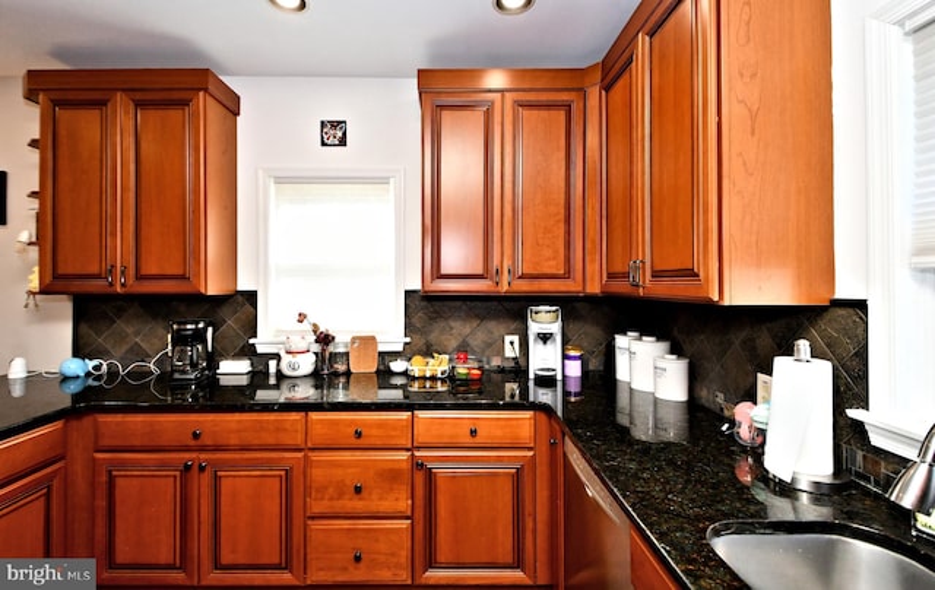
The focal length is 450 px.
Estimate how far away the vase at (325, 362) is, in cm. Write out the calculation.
Opposite edges: (324, 346), (324, 375)
Physical size ~ 15.5 cm
Size in the image = 375 - 346 = 29 px
Depth = focal length * physical size / size in the image = 450 * 15.5 / 29 = 240.5 cm
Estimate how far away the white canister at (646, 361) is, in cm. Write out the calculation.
Opposite edges: (649, 336), (649, 393)
Physical size ~ 26.0 cm
Size in the image = 393 - 336 = 57 px
Depth = focal length * physical size / size in the image = 450 * 26.0 / 57 = 205.3 cm
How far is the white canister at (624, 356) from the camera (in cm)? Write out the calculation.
Opposite edges: (630, 330), (619, 381)
Physical size ~ 26.4 cm
Size in the image = sqrt((630 - 619)**2 + (381 - 330)**2) = 52 px
Depth = focal length * physical size / size in the image = 450 * 26.4 / 52 = 228.5 cm
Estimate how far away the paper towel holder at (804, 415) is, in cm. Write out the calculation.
Opposite edges: (797, 339), (813, 492)
Physical size ~ 38.6 cm
Size in the image = sqrt((813 - 797)**2 + (492 - 339)**2) = 154 px
Depth = focal length * physical size / size in the image = 450 * 38.6 / 154 = 112.8 cm
